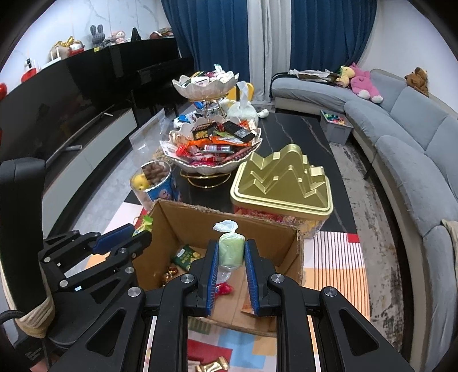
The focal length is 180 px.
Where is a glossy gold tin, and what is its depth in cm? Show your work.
Location: (282, 183)
Opposite edges: (278, 215), (293, 143)
Apparent span = √((293 - 278)² + (215 - 143)²) = 74 px
Actual span ≈ 13.1 cm
Distance = focal length × actual span / apparent span = 180 × 13.1 / 74 = 31.9 cm
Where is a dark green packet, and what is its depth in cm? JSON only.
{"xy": [186, 256], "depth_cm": 33.3}
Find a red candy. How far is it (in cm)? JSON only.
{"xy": [225, 289], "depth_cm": 29.0}
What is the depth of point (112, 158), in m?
1.269
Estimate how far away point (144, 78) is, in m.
1.157
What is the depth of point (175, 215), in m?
0.288
